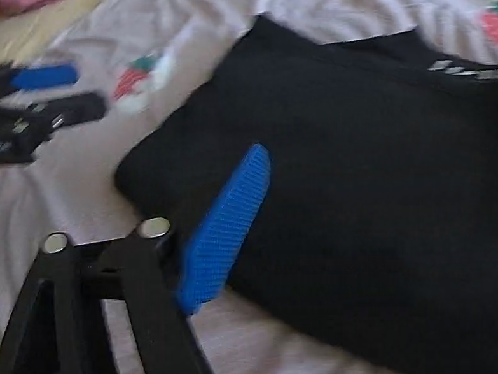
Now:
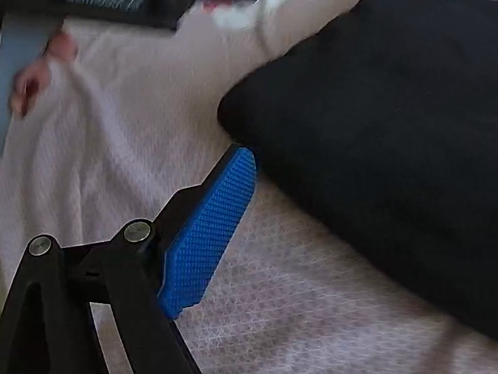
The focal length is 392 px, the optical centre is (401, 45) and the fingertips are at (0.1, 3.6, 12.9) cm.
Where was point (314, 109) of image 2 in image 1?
[174, 170]
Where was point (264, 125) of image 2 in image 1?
[144, 189]
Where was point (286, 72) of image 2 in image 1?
[157, 144]
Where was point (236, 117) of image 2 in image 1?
[126, 186]
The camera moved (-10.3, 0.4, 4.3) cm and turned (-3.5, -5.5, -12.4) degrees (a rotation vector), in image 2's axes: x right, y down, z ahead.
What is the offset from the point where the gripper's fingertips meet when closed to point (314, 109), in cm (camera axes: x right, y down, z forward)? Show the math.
In image 1: (174, 170)
Lens distortion: too large to triangulate
Depth by eye ≈ 21.3 cm
Right of the camera = (x − centre x) × depth ÷ focal length = (314 − 401) × 21.3 ÷ 392 = -4.7 cm
Down from the camera = (y − centre y) × depth ÷ focal length = (109 − 45) × 21.3 ÷ 392 = 3.5 cm
From the fingertips = (right, down, depth) − fingertips = (-4.7, 3.5, 21.3) − (0.1, 3.6, 12.9) = (-4.8, -0.1, 8.4) cm
Between the fingers? no
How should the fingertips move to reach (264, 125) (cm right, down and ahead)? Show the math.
In image 1: (144, 189)
Lens distortion: too large to triangulate
Depth by eye ≈ 20.3 cm
Right of the camera ≈ -7.5 cm
Down from the camera ≈ 4.4 cm
From the fingertips = (right, down, depth) − fingertips = (-7.5, 4.4, 20.3) − (0.1, 3.6, 12.9) = (-7.6, 0.8, 7.4) cm
Between the fingers? no
